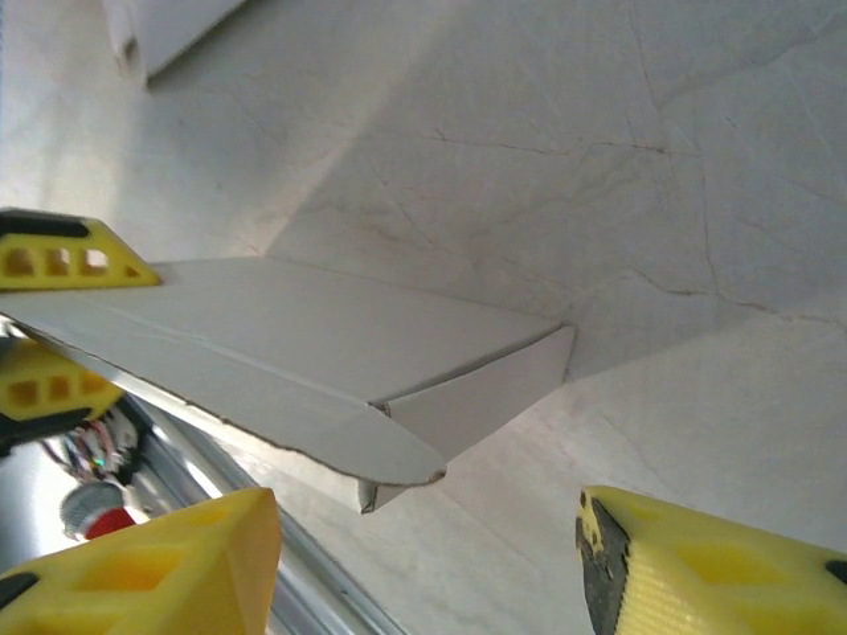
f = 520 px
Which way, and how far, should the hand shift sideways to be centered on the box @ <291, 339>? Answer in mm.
41 millimetres left
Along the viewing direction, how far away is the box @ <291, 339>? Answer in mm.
161 millimetres
